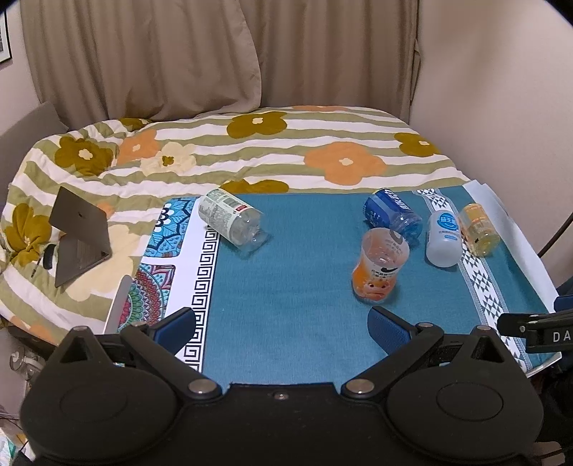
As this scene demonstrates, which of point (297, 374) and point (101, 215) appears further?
point (101, 215)

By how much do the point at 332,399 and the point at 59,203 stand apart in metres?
0.86

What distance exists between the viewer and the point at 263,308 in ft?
1.13

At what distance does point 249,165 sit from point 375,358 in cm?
78.0

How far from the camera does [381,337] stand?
12.4 cm

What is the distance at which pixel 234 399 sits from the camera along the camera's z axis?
0.06 metres

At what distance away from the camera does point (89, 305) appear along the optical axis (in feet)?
1.85

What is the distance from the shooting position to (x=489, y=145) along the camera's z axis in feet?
2.58

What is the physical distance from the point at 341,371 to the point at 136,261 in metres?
0.59

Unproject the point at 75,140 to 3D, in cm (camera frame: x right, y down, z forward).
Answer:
(-99.2, -52.0, 91.7)

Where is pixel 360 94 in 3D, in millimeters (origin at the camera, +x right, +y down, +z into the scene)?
(468, -908, 1338)

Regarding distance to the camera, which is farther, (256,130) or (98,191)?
(256,130)

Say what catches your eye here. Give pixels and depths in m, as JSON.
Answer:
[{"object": "orange cup", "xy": [379, 265], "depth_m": 0.280}, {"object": "blue cup", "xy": [392, 212], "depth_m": 0.375}, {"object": "floral striped quilt", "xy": [269, 143], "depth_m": 0.988}, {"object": "yellow cup", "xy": [478, 229], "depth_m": 0.358}, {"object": "white cup", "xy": [443, 235], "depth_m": 0.341}, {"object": "teal cloth", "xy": [287, 287], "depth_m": 0.364}]

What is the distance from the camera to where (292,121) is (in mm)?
1079

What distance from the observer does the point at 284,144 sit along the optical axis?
0.97 metres

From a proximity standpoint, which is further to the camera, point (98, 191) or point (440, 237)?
point (98, 191)

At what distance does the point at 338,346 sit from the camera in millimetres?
305

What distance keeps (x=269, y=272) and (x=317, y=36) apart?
4.442 feet
